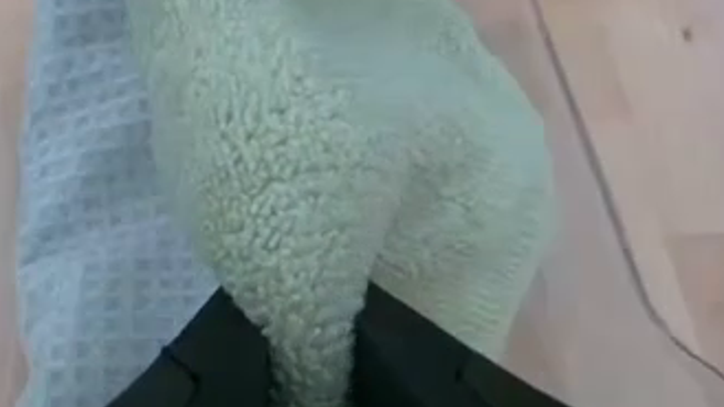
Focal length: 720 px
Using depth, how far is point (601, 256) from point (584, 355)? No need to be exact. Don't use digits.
four centimetres

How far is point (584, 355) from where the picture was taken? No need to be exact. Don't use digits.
twenty-six centimetres

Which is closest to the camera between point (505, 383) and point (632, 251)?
point (505, 383)

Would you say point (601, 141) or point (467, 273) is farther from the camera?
point (601, 141)

